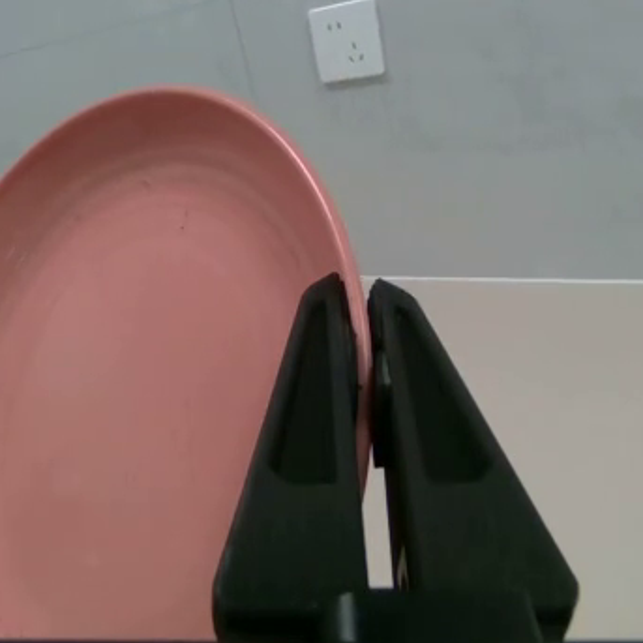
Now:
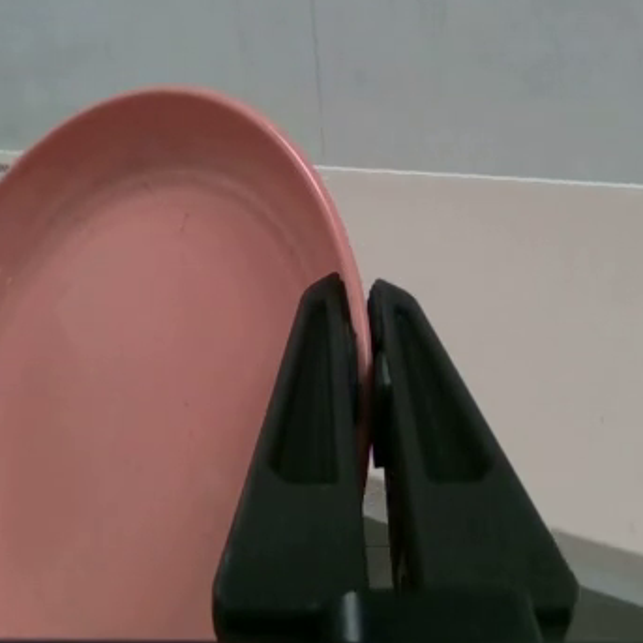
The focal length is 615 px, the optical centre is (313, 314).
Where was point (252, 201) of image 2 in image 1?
moved
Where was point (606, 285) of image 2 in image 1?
[562, 469]
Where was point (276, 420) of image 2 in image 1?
on the gripper
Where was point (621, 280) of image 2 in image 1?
[579, 458]
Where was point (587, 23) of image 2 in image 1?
[535, 123]
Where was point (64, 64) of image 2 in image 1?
hidden
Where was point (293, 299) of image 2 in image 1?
moved
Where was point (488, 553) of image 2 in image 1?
on the gripper
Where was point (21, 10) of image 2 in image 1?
out of view
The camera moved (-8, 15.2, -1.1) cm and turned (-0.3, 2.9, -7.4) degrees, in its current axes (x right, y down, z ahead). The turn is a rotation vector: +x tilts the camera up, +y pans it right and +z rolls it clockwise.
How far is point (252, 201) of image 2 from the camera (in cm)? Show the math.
In image 1: it moved, so can't triangulate
Depth ≈ 15.5 cm
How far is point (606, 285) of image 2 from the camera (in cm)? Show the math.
In image 1: (562, 469)
Lens distortion: small
Without the rotation = (562, 469) rotated by (0.3, -2.9, 7.4) degrees = (505, 491)
Shift in y = 491 - 285 = 206 px
Pixels from centre = 491 - 314 = 177 px
Depth = (focal length × move down - pixels from centre × move ahead) / shift = (615 × 15.2 - 177 × (-1.1)) / 206 = (9348 - (-194.7)) / 206 = 9542.7 / 206 = 46.3 cm
